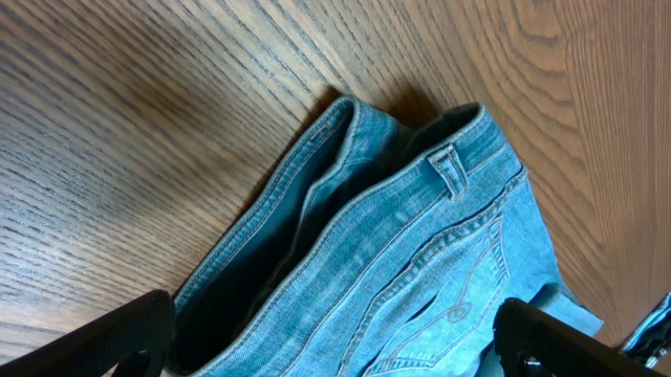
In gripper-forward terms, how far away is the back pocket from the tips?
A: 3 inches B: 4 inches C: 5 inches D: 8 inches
C: 5 inches
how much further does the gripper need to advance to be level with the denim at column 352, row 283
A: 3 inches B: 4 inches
A: 3 inches
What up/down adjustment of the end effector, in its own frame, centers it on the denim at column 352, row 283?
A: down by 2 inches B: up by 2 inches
A: down by 2 inches
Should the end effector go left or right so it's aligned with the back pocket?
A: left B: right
B: right
